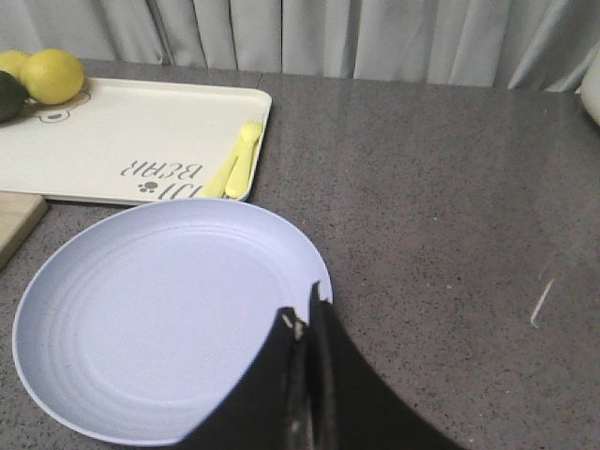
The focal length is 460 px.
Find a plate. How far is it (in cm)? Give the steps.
Position in the image: (144, 319)
Edges: (47, 412), (263, 210)
Size in the image = √((263 - 47)² + (412 - 210)²) = 296 px
Actual size ≈ 22.1 cm
Depth = focal length · actual size / size in the image = 460 · 22.1 / 296 = 34.3 cm
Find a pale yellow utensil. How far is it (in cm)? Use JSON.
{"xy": [236, 187], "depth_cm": 48.3}
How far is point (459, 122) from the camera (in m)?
0.63
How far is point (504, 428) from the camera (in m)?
0.31
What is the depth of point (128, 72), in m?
0.71
